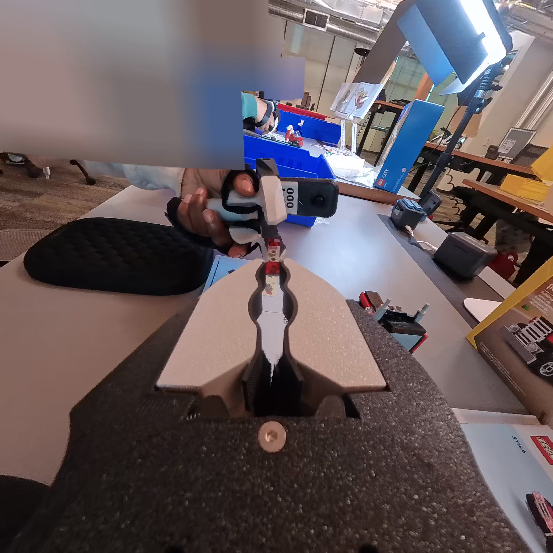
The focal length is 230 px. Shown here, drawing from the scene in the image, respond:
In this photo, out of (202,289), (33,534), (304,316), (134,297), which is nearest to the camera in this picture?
(33,534)

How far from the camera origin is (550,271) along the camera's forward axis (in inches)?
8.88

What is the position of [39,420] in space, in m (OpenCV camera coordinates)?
(-0.153, 0.093, 0.150)

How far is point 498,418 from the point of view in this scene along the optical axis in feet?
0.709

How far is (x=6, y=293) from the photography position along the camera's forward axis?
8.52 inches

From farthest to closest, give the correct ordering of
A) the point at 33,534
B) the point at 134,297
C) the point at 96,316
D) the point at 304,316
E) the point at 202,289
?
the point at 202,289
the point at 134,297
the point at 96,316
the point at 304,316
the point at 33,534

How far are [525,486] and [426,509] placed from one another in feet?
0.790

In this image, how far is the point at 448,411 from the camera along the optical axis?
59 mm

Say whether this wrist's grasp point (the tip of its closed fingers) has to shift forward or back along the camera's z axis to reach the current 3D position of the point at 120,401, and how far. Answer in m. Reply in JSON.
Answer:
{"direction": "back", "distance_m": 0.085}

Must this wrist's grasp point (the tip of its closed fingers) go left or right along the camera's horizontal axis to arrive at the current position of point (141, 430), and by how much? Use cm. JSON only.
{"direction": "left", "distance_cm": 3.0}

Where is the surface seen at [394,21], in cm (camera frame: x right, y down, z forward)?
(50.4, -109.1, 99.1)

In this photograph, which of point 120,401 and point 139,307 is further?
point 139,307

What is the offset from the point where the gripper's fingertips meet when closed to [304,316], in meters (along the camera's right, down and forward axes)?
(0.012, 0.023, -0.057)

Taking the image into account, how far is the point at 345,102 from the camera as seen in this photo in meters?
1.120

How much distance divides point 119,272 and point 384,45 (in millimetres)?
1390

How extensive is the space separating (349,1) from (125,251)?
738.4 cm

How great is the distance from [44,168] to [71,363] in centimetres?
270.2

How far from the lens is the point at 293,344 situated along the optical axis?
76 millimetres

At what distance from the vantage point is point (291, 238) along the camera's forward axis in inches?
16.48

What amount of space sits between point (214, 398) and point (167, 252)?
0.845ft

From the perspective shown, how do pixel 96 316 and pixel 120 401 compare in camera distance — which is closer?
pixel 120 401

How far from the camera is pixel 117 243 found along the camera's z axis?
10.86 inches

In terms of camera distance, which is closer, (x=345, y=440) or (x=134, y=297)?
(x=345, y=440)

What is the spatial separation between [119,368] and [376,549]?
0.071 meters

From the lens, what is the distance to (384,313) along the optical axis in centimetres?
21.8

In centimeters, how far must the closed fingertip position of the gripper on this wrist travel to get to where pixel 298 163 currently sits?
51.3

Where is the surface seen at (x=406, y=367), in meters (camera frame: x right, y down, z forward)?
(0.039, 0.027, 0.070)
